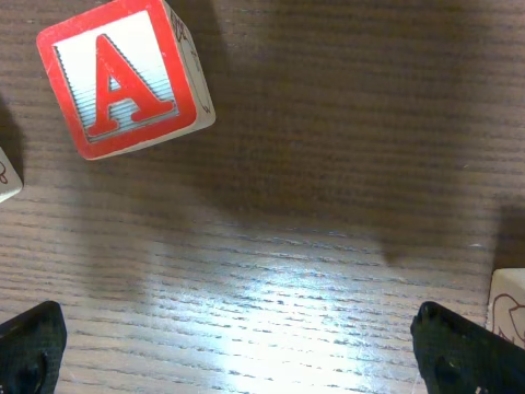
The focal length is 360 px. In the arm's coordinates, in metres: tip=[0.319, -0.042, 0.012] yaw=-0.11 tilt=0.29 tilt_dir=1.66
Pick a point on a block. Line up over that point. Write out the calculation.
Block: pixel (119, 56)
Spot straight below the gripper: (236, 286)
Offset right in the image ≈ -0.024 m
Offset up in the image ≈ 0.067 m
Image right, in the arm's axes = (cos(yaw), sin(yaw)) = (cos(-0.11), sin(-0.11)) = (0.994, -0.110)
Image up, in the arm's axes = (-sin(yaw), cos(yaw)) = (0.110, 0.994)
Move = offset right × image right + offset up × image up = -0.024 × (0.994, -0.110) + 0.067 × (0.110, 0.994) = (-0.016, 0.069) m
New position = tip + move = (0.319, -0.042) + (-0.016, 0.069) = (0.303, 0.027) m
Length of the move = √((-0.016)² + 0.069²) = 0.071 m
Lined up already (within 0.02 m)? 0.071 ≥ 0.02, so no
